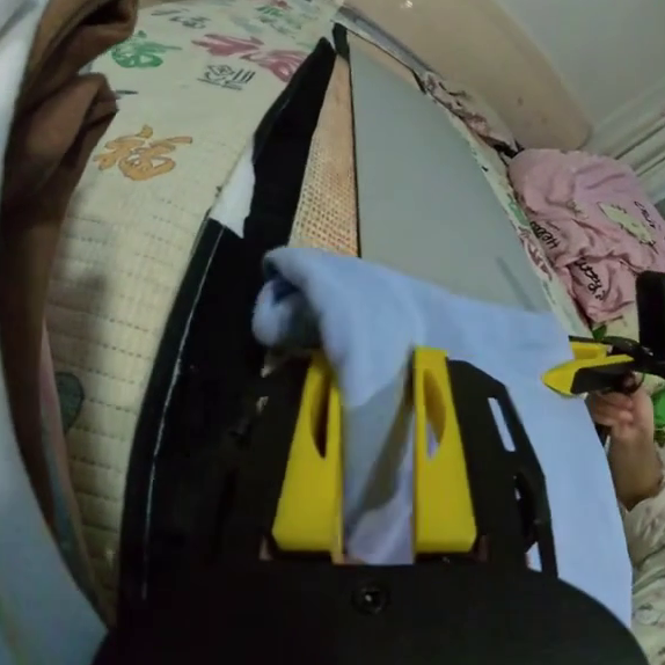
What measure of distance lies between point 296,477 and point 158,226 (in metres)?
0.15

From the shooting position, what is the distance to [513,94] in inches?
50.09

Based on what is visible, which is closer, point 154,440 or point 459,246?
point 154,440

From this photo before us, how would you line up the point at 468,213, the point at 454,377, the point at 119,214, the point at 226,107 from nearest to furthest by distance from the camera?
the point at 454,377, the point at 119,214, the point at 226,107, the point at 468,213

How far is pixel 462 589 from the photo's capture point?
0.04 meters

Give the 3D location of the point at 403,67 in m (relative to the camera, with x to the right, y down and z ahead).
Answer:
(0.229, -0.998, 0.971)

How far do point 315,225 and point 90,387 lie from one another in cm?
17.5

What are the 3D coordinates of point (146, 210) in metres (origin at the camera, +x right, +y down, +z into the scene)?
(-0.104, -0.067, 0.160)

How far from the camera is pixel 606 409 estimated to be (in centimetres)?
24.9

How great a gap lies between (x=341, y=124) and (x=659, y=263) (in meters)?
0.99

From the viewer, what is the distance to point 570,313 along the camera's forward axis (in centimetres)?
61.5

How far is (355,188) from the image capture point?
11.35 inches

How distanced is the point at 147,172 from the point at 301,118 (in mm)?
184

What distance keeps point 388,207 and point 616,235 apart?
854 mm

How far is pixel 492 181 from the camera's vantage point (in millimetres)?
739

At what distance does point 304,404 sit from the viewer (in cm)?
9.3

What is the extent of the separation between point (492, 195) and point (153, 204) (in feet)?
2.30

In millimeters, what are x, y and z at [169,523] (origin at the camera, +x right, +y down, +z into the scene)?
(-61, 67, 99)

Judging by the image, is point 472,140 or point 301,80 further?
point 472,140

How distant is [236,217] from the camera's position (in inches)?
7.30

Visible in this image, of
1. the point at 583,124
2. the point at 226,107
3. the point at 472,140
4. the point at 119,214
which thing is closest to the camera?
the point at 119,214

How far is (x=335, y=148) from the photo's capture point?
0.31 m

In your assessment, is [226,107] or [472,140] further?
[472,140]
